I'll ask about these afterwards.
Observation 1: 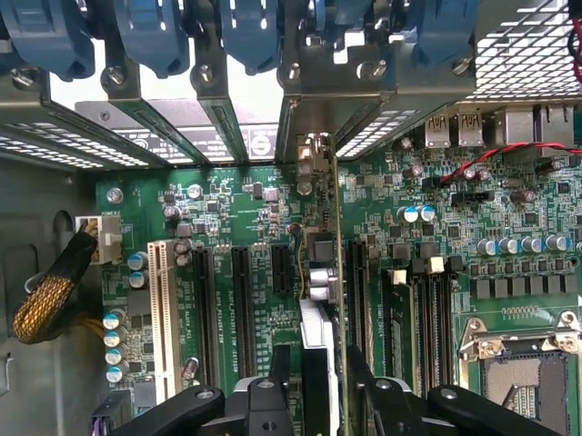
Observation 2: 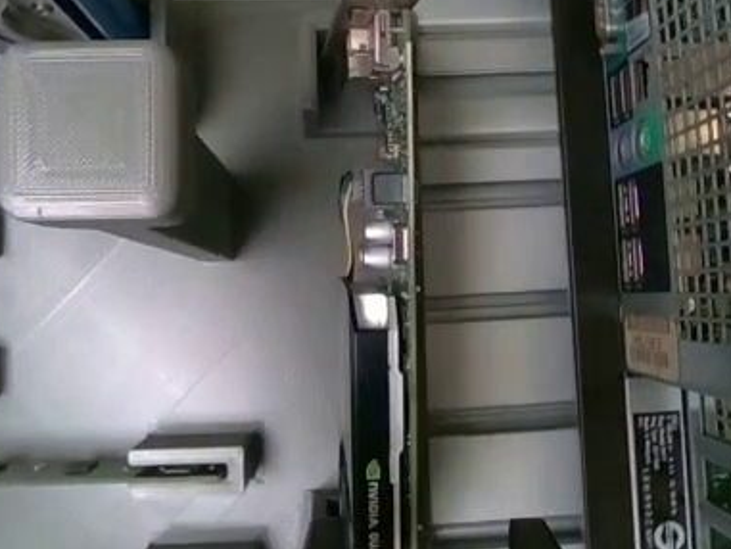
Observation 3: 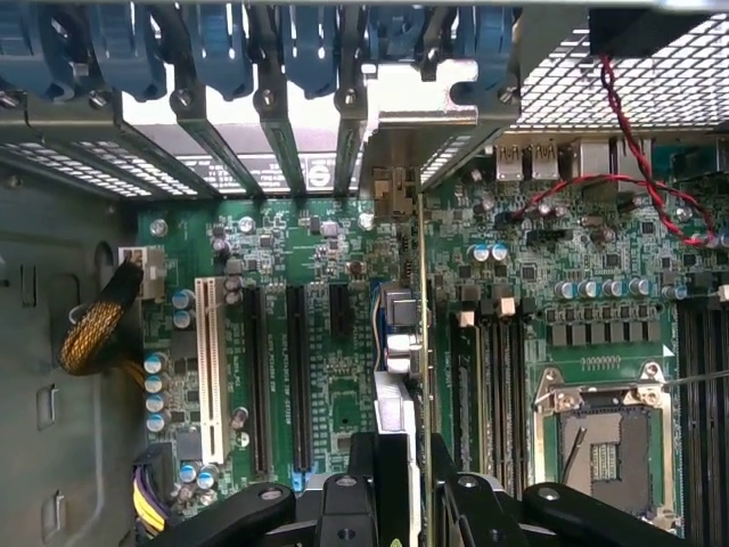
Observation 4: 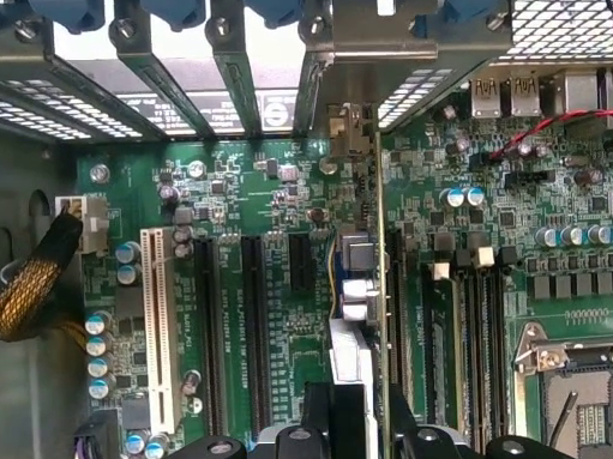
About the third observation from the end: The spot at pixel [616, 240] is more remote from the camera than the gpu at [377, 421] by 0.067 metres.
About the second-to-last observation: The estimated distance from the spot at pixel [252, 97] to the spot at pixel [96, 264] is 0.124 metres.
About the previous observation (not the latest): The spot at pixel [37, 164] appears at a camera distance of 0.140 metres.
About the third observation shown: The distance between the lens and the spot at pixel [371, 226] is 0.223 metres.
